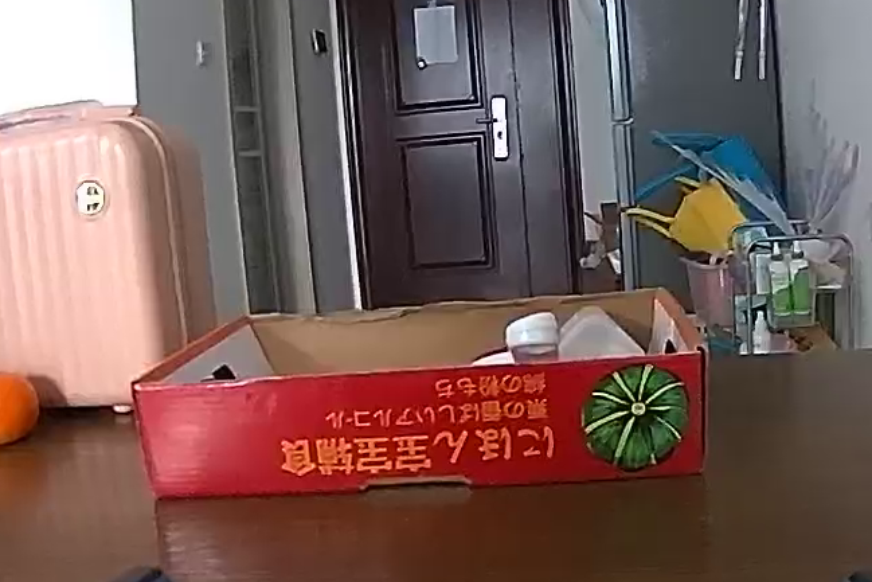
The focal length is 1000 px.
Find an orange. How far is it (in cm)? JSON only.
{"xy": [0, 409], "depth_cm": 69.3}
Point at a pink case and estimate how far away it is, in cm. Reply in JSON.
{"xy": [38, 254], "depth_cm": 74.2}
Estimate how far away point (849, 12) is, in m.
2.085
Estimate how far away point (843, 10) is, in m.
2.154
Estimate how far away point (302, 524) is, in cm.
51.9
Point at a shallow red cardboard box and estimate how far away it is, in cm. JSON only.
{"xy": [427, 429], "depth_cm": 55.1}
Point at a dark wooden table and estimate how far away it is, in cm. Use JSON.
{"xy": [777, 557], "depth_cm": 43.4}
